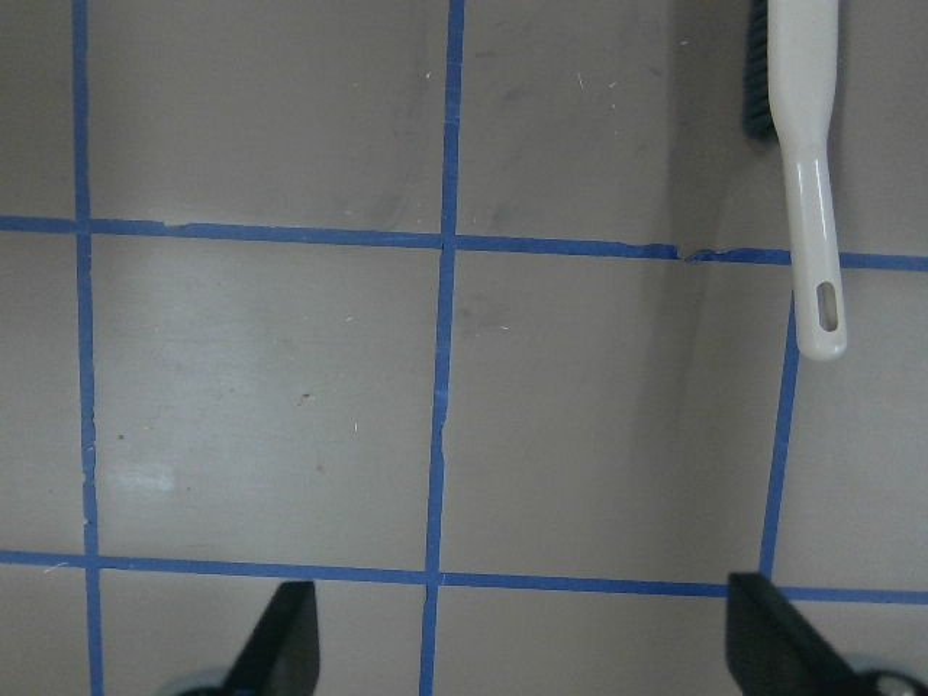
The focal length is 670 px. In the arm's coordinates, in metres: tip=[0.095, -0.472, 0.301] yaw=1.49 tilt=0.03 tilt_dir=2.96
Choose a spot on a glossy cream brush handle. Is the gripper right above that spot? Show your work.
Glossy cream brush handle: pixel (801, 25)
Going straight down, the gripper lands at: (487, 401)
Error right in the image ≈ 0.178 m
Error up in the image ≈ 0.218 m
Image right, in the arm's axes = (cos(yaw), sin(yaw)) = (cos(1.49), sin(1.49)) = (0.081, 0.997)
Image up, in the arm's axes = (-sin(yaw), cos(yaw)) = (-0.997, 0.081)
Move = error right × image right + error up × image up = 0.178 × (0.081, 0.997) + 0.218 × (-0.997, 0.081) = (-0.203, 0.195) m
New position = tip + move = (0.095, -0.472) + (-0.203, 0.195) = (-0.108, -0.277) m
Length of the move = √((-0.203)² + 0.195²) = 0.281 m
Lined up (within 0.02 m)? 0.281 ≥ 0.02, so no
